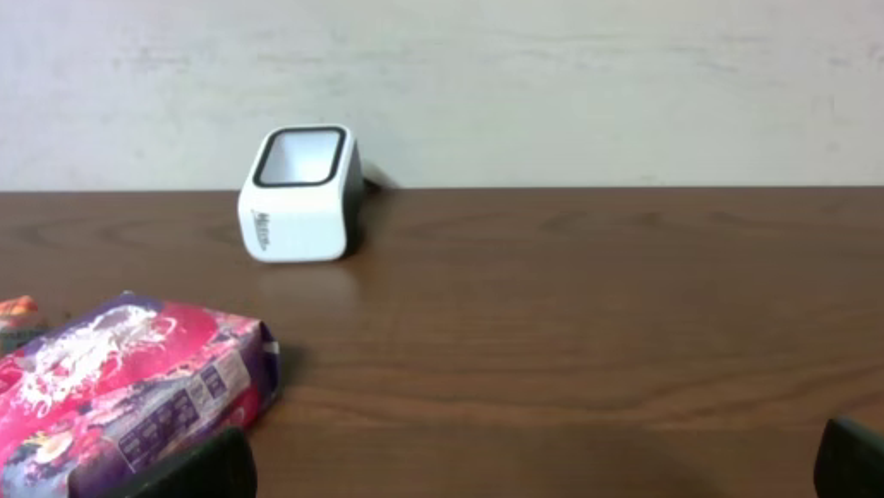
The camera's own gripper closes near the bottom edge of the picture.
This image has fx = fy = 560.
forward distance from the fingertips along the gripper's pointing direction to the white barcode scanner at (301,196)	37 cm
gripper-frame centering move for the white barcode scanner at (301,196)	19 cm to the left, 6 cm down
